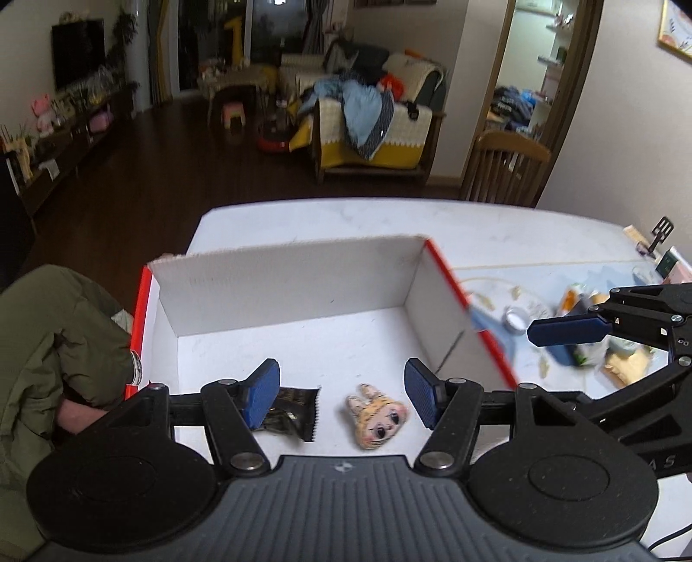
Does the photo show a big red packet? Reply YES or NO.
NO
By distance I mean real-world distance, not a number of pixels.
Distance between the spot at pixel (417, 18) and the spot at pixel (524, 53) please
Estimated: 185.5cm.
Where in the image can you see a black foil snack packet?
(294, 411)
